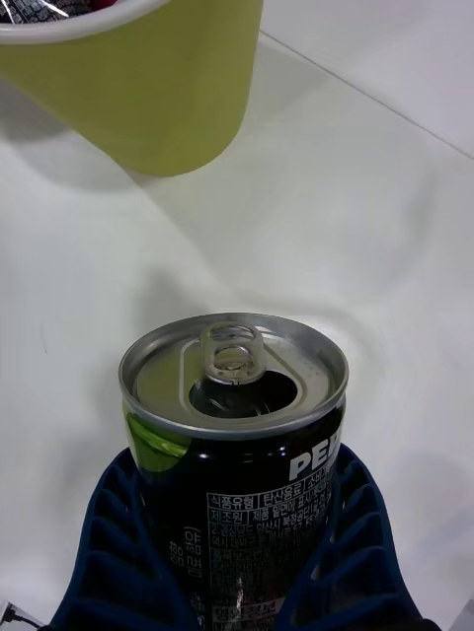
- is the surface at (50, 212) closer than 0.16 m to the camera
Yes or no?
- no
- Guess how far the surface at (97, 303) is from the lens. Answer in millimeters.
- approximately 369 mm
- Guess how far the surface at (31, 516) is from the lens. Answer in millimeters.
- approximately 368 mm
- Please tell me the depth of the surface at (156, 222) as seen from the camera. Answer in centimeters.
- approximately 36.5 cm
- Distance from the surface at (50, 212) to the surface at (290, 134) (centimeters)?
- approximately 23.8 cm
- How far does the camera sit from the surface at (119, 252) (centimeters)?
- approximately 36.7 cm
